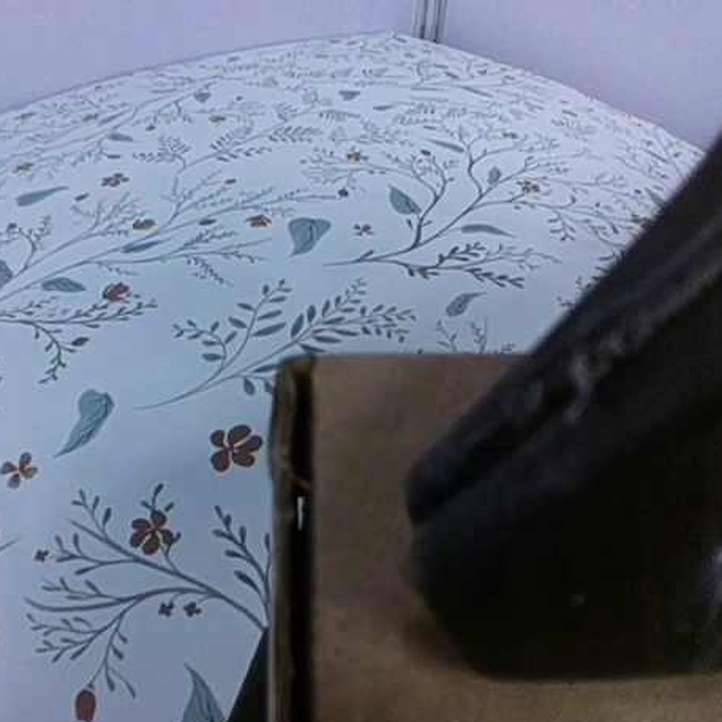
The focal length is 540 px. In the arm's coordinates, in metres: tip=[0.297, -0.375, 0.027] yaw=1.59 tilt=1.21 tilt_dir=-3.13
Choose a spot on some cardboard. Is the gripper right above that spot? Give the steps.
Cardboard: pixel (367, 680)
Going straight down, the gripper lands at: (306, 650)
Error right in the picture ~ 0.003 m
Error up in the picture ~ -0.019 m
Picture right, in the arm's axes = (cos(yaw), sin(yaw)) = (cos(1.59), sin(1.59)) = (-0.019, 1.000)
Picture up, in the arm's axes = (-sin(yaw), cos(yaw)) = (-1.000, -0.019)
Move = error right * picture right + error up * picture up = 0.003 * (-0.019, 1.000) + (-0.019) * (-1.000, -0.019) = (0.019, 0.003) m
Goal = tip + move = (0.297, -0.375) + (0.019, 0.003) = (0.316, -0.372) m
Distance to move = sqrt(0.019**2 + 0.003**2) = 0.019 m
Lined up (within 0.02 m)? 0.019 < 0.02, so yes
